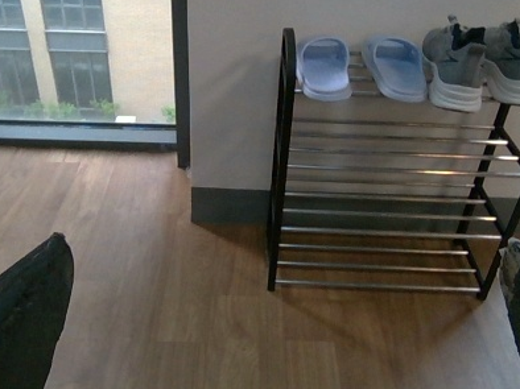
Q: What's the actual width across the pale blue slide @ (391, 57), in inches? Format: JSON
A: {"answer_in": 3.6}
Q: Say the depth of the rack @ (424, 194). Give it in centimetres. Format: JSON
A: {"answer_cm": 125.8}
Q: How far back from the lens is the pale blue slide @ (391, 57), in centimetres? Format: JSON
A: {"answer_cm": 98.0}
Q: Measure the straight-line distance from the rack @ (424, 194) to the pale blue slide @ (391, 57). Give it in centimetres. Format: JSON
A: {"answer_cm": 42.9}
